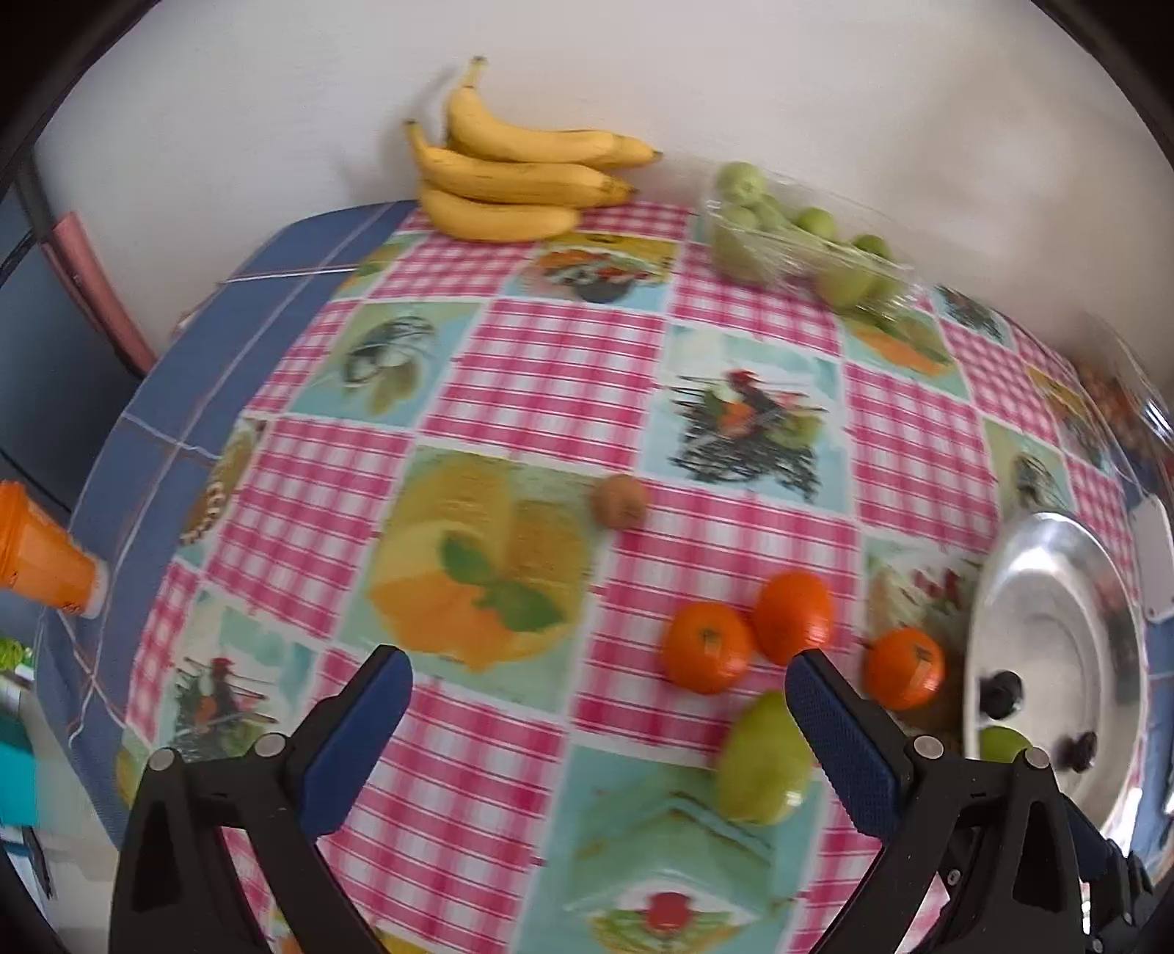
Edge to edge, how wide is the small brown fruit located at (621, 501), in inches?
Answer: 1.0 inches
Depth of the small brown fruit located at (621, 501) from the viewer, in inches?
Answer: 7.6 inches
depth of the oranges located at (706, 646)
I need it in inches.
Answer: 6.2 inches
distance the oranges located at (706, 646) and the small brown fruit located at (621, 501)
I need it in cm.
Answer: 7.1 centimeters
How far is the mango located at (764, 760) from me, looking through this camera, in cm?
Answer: 13.3 centimeters
